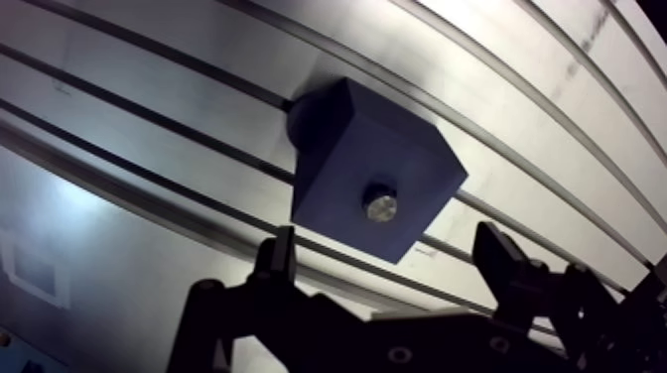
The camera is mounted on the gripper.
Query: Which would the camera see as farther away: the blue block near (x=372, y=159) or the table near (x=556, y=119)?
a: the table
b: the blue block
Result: a: the table
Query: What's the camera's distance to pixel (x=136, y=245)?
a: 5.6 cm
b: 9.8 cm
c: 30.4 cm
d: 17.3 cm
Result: c: 30.4 cm
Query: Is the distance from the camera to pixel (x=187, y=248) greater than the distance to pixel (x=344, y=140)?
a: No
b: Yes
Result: b: Yes
